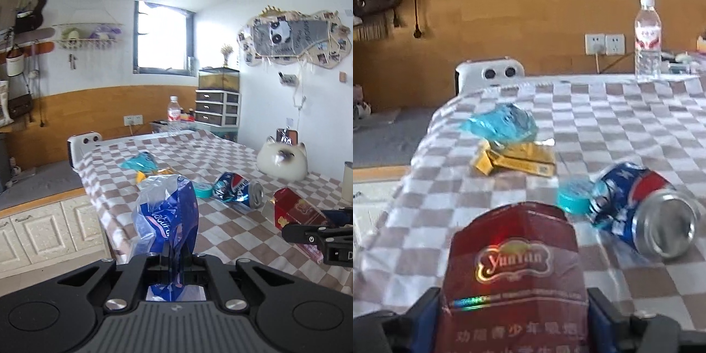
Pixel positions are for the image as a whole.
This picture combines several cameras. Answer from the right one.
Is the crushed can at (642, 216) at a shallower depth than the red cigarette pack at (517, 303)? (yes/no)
No
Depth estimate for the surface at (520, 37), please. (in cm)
I'd estimate 163.9 cm.
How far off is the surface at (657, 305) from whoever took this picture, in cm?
Maybe 27.9 cm.
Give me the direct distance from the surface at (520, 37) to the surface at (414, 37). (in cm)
About 43.9 cm.
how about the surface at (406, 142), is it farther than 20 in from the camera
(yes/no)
Yes
